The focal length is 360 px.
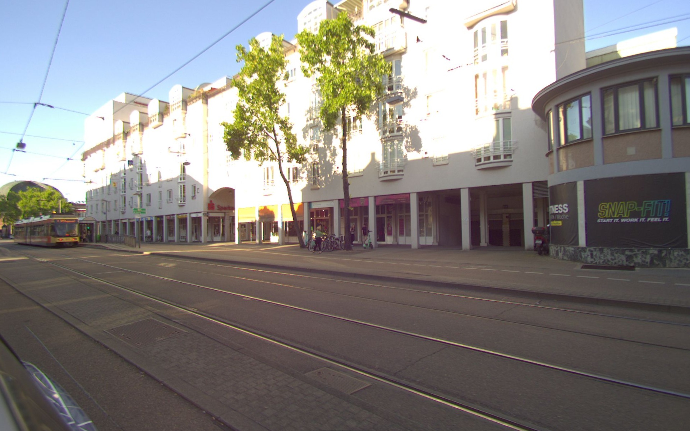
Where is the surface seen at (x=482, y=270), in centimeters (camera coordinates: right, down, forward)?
(511, 195, 1282)

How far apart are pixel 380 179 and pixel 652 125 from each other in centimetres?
1444

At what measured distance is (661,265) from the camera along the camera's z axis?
37.0 feet

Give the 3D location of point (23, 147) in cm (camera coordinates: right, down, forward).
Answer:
(-1373, -280, 1556)

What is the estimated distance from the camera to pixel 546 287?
8163mm

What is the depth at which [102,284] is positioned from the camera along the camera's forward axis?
37.0 ft

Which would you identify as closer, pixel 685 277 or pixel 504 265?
pixel 685 277

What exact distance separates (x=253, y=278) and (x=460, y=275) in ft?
21.5

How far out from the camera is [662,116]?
1138 cm

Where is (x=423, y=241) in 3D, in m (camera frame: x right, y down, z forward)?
(5.93, 1.86, 25.45)

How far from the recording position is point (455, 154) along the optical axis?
2082cm

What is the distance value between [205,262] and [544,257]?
15.9m

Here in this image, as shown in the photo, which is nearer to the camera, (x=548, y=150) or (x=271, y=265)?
(x=271, y=265)

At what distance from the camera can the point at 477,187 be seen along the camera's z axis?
19982mm

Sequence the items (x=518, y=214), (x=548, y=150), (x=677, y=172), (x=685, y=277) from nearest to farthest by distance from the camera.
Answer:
(x=685, y=277) → (x=677, y=172) → (x=548, y=150) → (x=518, y=214)

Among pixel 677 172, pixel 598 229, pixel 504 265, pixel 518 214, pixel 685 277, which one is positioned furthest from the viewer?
pixel 518 214

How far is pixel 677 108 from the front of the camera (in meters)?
11.6

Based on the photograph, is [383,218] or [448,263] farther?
[383,218]

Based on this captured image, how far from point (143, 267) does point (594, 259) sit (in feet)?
61.4

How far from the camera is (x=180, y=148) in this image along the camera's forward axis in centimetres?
4540

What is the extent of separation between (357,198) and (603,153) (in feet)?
50.2

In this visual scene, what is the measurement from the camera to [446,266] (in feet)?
49.8

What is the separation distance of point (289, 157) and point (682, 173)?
24.7m
